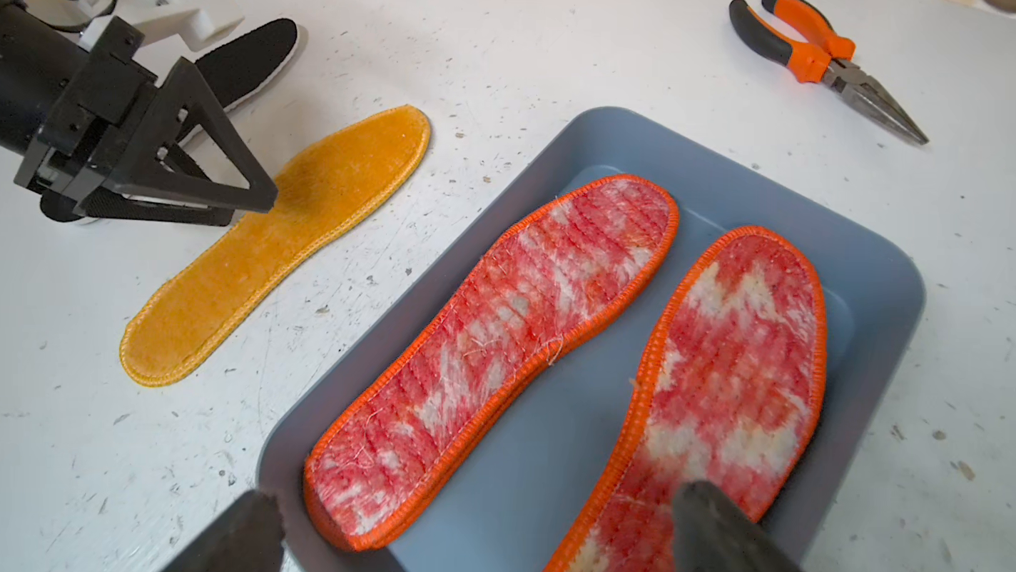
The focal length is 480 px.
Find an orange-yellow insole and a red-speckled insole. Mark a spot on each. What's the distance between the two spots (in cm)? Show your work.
Orange-yellow insole: pixel (340, 178), depth ≈ 33.7 cm
Red-speckled insole: pixel (573, 261), depth ≈ 26.3 cm
Gap in the image plane ≈ 15.6 cm
Depth gap = 33.7 - 26.3 = 7.4 cm
Straight-line distance = sqrt(gap in the image plane^2 + depth gap^2) = sqrt(15.6^2 + 7.4^2) = 17.3 cm
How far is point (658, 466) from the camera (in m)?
0.205
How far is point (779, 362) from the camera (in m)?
0.223
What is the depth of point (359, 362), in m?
0.236
